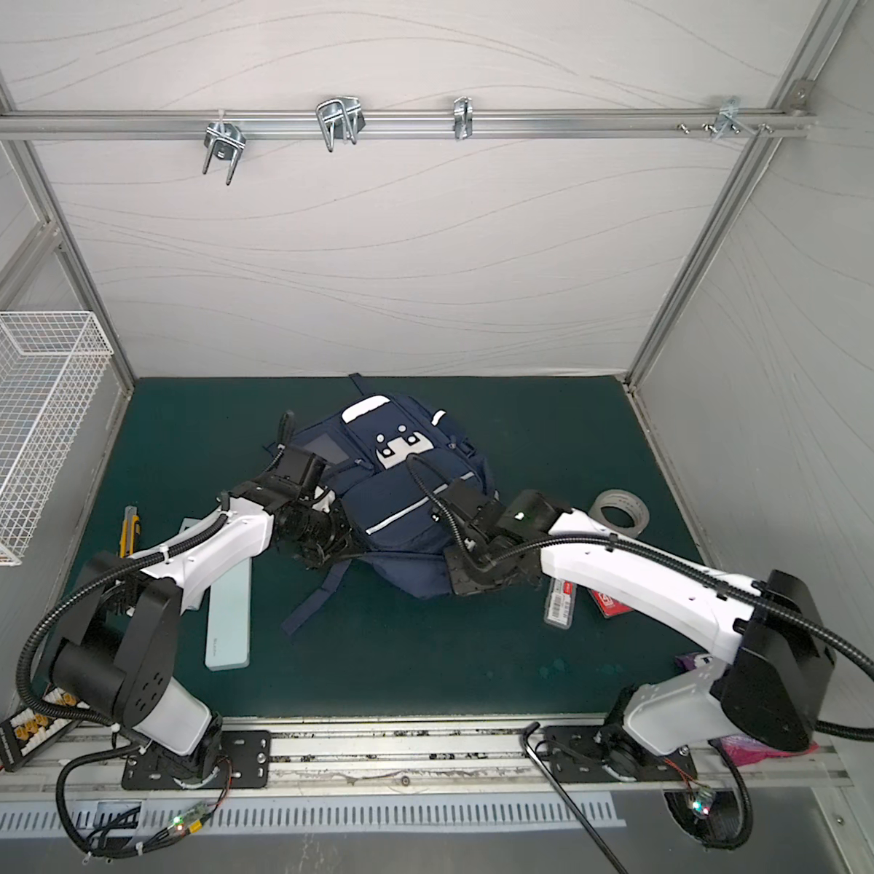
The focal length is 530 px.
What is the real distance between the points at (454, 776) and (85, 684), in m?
0.536
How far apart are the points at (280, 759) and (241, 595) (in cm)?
24.5
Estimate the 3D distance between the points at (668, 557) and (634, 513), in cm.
55.7
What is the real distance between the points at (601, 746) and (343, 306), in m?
0.883
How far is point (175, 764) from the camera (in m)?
0.680
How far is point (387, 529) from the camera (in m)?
0.878
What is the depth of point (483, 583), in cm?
69.4
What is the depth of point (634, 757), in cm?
65.1
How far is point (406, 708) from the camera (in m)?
0.802
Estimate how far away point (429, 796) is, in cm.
73.0
